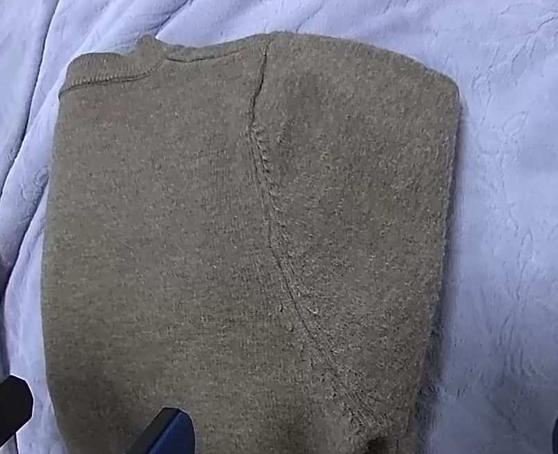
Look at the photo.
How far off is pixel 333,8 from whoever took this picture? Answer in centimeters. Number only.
22.7

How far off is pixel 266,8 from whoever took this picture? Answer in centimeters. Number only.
25.3

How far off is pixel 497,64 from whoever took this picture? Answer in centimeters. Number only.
18.6

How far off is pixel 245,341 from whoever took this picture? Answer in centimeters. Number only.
17.1

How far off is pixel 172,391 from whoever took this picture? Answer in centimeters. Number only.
18.1

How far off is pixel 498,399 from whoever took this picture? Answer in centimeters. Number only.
15.3

